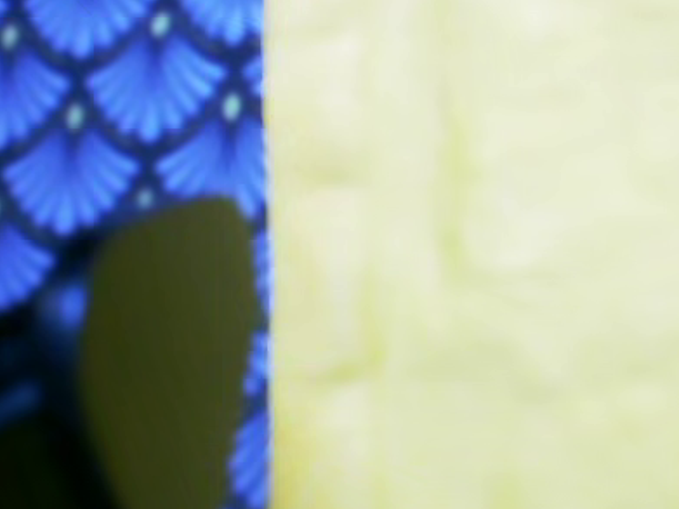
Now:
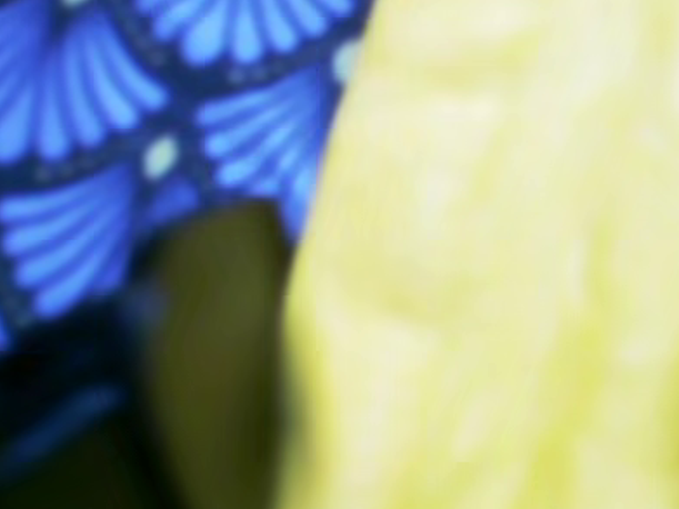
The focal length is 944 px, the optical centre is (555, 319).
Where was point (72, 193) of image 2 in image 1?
[194, 142]
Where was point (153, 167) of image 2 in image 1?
[233, 111]
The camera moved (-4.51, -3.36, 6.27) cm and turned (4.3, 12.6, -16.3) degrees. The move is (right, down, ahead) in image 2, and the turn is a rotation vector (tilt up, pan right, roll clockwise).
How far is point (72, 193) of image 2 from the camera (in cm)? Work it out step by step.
In image 1: (194, 142)
Lens distortion: small
Without the rotation = (194, 142) rotated by (-4.3, -12.6, 16.3) degrees = (5, 65)
Parallax in y = 65 - 193 = -128 px
Pixels from centre = 65 - 319 = -254 px
Depth = (focal length * move down - pixels from centre * move ahead) / parallax = (944 * (-3.36) - (-254) * 6.27) / (-128) = (-3171.84 - (-1592.58)) / (-128) = -1579.26 / (-128) = 12.3 cm
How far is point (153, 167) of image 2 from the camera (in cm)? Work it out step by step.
In image 1: (233, 111)
Lens distortion: small
Without the rotation = (233, 111) rotated by (-4.3, -12.6, 16.3) degrees = (60, 48)
Parallax in y = 48 - 167 = -119 px
Pixels from centre = 48 - 319 = -271 px
Depth = (focal length * move down - pixels from centre * move ahead) / parallax = (944 * (-3.36) - (-271) * 6.27) / (-119) = (-3171.84 - (-1699.17)) / (-119) = -1472.67 / (-119) = 12.4 cm
